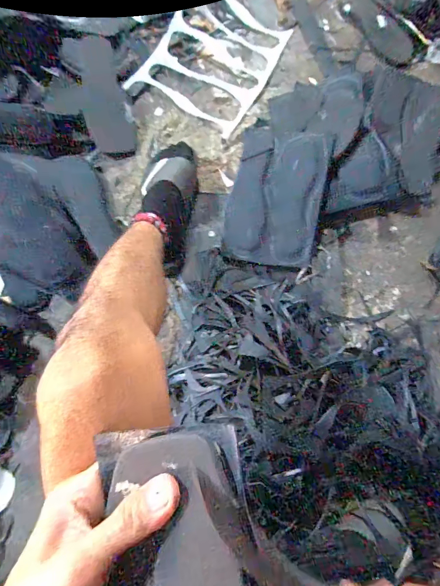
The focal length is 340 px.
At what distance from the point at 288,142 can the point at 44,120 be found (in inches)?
19.06

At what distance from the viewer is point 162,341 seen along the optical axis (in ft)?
2.017

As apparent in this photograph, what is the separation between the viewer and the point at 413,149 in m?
0.672

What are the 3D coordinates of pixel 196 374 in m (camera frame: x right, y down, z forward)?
(-0.037, 0.129, 0.542)

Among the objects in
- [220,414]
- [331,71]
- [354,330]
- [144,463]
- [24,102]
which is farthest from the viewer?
[331,71]

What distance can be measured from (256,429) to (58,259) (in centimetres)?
47.2

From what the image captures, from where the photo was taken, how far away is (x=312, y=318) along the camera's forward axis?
59.6 centimetres

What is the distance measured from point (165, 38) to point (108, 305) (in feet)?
2.454

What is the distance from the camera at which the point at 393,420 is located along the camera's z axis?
543 mm

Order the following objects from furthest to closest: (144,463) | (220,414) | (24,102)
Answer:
1. (24,102)
2. (220,414)
3. (144,463)

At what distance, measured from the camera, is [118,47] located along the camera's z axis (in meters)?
0.746

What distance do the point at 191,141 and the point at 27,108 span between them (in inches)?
12.74

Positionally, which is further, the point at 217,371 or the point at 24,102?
the point at 24,102

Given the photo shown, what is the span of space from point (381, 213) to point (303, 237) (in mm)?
173

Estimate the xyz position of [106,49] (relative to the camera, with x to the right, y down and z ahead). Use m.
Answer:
(-0.244, -0.522, 0.739)

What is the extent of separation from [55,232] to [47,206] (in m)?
0.050

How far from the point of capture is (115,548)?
0.173 m

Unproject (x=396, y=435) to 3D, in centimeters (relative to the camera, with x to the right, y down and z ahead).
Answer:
(27.4, 22.2, 53.5)

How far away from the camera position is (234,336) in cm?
57.1

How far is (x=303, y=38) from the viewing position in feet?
2.589

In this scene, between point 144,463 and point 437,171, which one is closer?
point 144,463

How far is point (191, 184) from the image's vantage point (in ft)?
2.209
